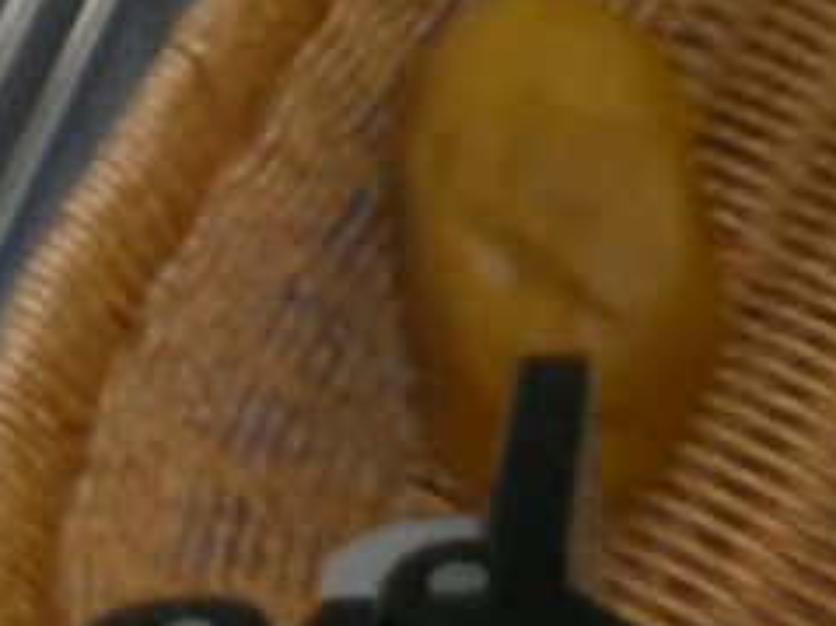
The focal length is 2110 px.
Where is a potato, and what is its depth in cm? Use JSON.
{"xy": [550, 208], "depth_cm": 34.3}
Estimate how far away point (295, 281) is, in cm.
38.1
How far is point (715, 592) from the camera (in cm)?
36.2
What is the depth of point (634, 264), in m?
0.341
